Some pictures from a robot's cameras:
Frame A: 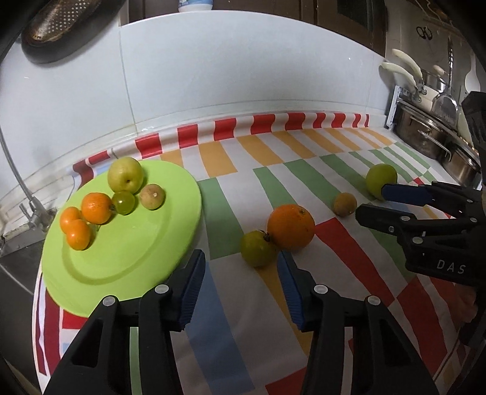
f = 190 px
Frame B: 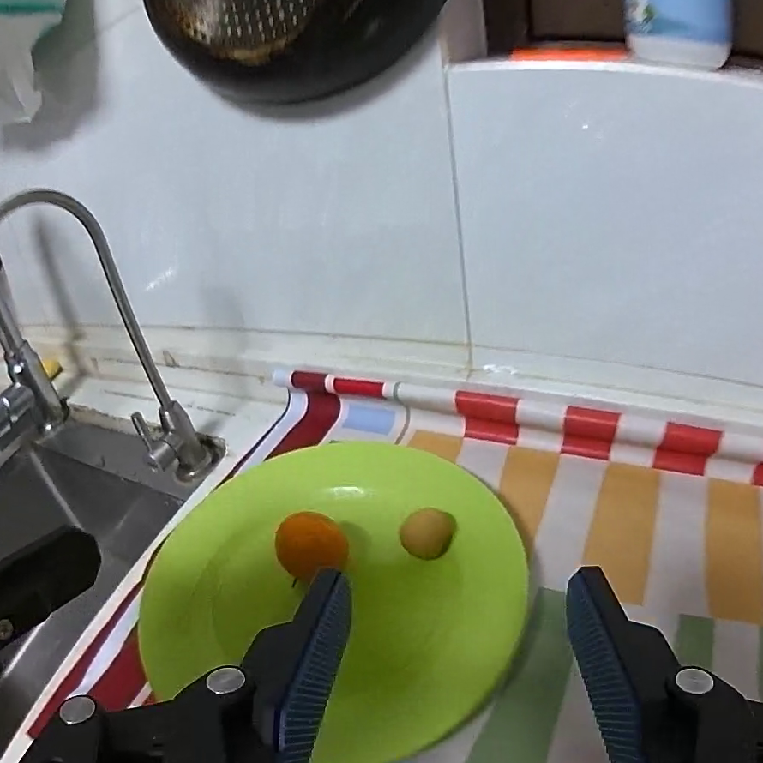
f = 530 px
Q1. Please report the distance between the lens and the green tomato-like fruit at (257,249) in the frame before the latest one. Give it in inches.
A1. The green tomato-like fruit at (257,249) in the frame before the latest one sits about 5.4 in away.

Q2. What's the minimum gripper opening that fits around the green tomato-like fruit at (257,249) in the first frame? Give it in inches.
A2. It measures about 0.9 in.

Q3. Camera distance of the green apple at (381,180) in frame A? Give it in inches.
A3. Depth: 7.2 in.

